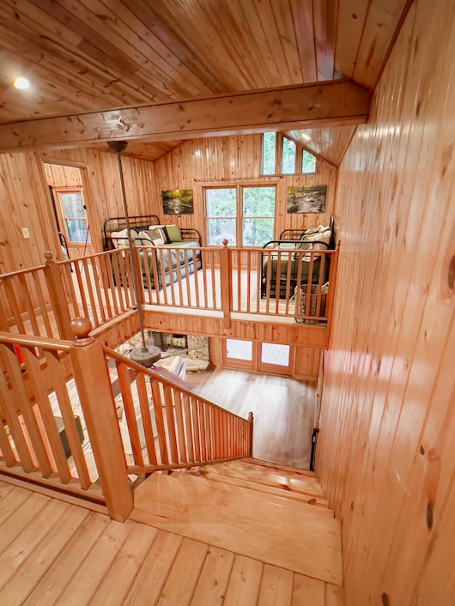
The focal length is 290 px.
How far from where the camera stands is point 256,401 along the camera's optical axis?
231 inches

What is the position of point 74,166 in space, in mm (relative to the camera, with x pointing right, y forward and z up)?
(-2685, 5138, 2393)

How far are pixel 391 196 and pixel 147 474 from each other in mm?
2071

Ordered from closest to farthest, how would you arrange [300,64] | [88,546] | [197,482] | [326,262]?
[88,546]
[197,482]
[300,64]
[326,262]

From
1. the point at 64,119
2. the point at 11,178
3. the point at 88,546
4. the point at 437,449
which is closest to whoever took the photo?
the point at 437,449

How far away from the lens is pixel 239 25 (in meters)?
1.91

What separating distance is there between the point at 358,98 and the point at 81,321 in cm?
206

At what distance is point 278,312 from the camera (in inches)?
159

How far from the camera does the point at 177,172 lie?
24.5 feet

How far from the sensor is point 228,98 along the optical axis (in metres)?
2.10

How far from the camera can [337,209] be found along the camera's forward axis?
4885mm

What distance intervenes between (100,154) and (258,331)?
4762 millimetres

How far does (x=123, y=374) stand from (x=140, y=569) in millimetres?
870

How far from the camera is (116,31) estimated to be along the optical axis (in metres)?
2.10

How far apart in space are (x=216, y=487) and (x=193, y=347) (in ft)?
17.6

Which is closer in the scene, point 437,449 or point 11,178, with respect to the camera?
point 437,449

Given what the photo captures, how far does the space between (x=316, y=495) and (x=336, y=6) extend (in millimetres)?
2964

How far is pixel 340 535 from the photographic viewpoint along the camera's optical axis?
1.40m

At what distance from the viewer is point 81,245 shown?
6760 mm

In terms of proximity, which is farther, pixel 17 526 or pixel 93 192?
pixel 93 192

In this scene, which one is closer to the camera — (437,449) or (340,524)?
(437,449)

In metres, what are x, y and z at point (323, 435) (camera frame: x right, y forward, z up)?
(1.20, 3.51, -1.67)

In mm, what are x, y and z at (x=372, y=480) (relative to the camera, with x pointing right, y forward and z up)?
(503, 962, -616)
